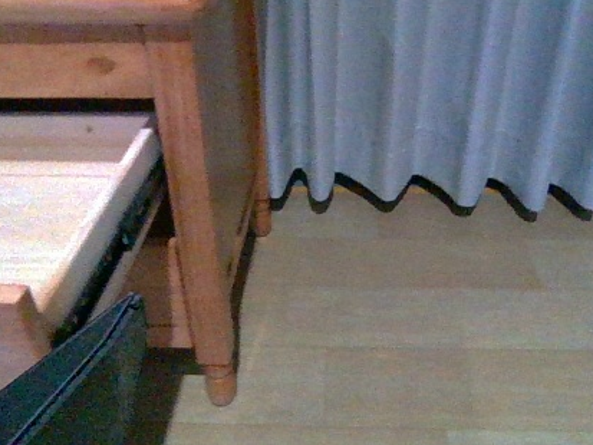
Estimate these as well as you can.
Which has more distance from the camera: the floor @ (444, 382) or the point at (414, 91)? point at (414, 91)
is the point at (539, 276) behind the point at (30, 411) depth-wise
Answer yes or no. Yes.
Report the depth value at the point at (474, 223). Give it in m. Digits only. 1.034
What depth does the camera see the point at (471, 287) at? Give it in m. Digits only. 0.892
